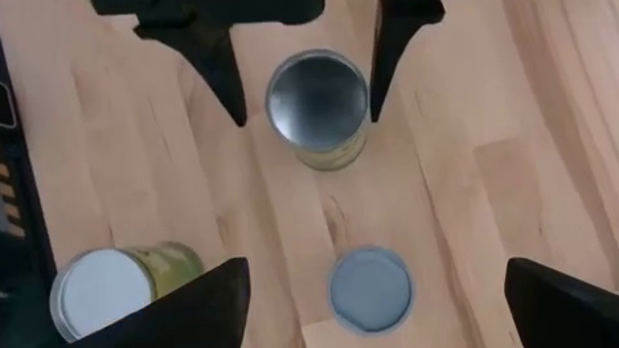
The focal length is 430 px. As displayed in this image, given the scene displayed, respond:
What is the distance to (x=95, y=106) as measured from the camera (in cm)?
40.9

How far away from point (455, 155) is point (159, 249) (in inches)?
10.07

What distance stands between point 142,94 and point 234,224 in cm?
14.5

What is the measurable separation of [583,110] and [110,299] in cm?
39.8

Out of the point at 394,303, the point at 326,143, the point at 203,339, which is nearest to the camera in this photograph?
the point at 203,339

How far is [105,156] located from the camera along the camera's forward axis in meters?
0.402

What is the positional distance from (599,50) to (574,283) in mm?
368

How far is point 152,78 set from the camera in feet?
1.333

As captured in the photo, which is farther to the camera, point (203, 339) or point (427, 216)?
point (427, 216)

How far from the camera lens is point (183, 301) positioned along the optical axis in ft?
0.263

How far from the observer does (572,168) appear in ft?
1.161

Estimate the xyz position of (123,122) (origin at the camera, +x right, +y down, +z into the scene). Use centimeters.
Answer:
(-16.6, -4.5, 40.4)

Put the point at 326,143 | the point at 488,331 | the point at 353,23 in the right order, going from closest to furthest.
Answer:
the point at 326,143 → the point at 488,331 → the point at 353,23

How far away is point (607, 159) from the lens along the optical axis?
35.2 cm

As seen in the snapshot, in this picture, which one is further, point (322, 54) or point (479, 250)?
point (479, 250)

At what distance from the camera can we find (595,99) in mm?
359

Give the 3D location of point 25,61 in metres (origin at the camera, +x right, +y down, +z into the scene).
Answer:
(-0.259, -0.102, 0.422)

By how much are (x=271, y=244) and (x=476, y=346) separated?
0.638 ft

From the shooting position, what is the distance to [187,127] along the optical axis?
1.301 feet

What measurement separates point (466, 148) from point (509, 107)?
0.173 feet

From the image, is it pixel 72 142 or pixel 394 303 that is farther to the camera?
pixel 72 142

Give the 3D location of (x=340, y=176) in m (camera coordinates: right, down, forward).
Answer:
(0.028, 0.003, 0.375)

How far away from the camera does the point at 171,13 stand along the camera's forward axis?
21.3 centimetres
